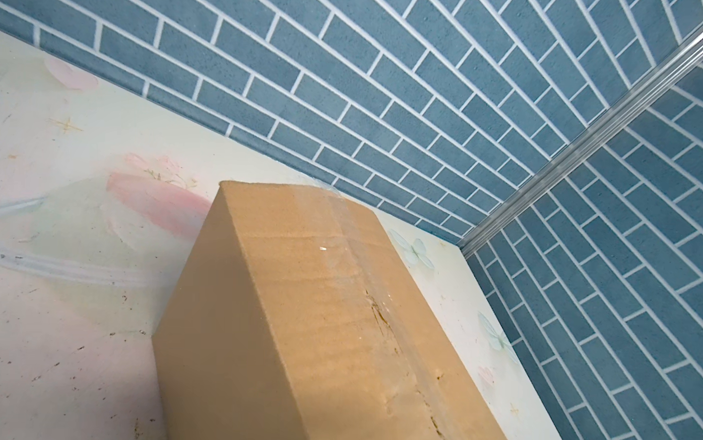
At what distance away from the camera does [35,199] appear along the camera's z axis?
11.30 inches

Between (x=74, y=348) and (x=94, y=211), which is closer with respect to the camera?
(x=74, y=348)

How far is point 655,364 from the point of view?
56.8 centimetres

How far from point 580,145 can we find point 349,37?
0.561 meters

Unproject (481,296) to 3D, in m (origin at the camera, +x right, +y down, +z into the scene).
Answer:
(0.295, 0.168, 0.764)

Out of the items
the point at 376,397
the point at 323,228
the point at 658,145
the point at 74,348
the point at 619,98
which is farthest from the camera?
the point at 619,98

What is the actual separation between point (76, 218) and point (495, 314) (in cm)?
82.9

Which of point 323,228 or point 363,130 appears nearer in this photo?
point 323,228

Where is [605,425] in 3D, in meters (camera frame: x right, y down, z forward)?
(0.458, 0.346, 0.583)

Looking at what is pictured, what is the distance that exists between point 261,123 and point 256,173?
0.344 ft

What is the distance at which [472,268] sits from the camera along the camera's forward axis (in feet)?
2.980

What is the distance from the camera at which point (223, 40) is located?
49.9cm

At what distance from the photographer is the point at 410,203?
79.4 centimetres

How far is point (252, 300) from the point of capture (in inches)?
5.73

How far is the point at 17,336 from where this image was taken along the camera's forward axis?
0.690 feet

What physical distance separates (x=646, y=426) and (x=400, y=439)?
0.667 metres

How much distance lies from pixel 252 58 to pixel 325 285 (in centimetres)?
44.9

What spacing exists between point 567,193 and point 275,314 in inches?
32.53

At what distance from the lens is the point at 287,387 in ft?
0.401

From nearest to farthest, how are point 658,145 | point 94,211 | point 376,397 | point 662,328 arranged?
point 376,397
point 94,211
point 662,328
point 658,145

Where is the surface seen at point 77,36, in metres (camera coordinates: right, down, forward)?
(-0.356, -0.218, 0.452)

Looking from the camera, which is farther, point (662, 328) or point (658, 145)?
point (658, 145)

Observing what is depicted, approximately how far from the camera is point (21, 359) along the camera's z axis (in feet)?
0.665
